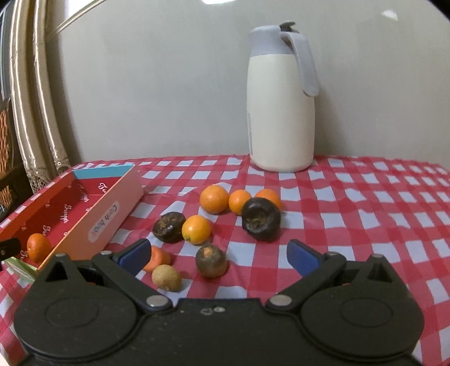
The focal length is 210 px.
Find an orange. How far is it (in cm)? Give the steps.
Pixel: (214, 196)
Endpoints: (199, 197), (228, 201)
Apparent span = √((228 - 199)² + (201 - 197)²) = 29 px
True span ≈ 3.7 cm
Distance = focal length · true span / apparent span = 210 · 3.7 / 29 = 26.8 cm
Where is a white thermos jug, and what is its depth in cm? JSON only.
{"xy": [283, 88], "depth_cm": 29.1}
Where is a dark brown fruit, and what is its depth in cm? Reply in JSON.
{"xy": [168, 226], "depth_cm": 22.9}
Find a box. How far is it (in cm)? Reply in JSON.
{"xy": [89, 212], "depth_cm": 20.9}
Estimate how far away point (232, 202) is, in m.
0.265
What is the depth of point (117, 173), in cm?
33.7
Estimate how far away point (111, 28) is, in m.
0.401
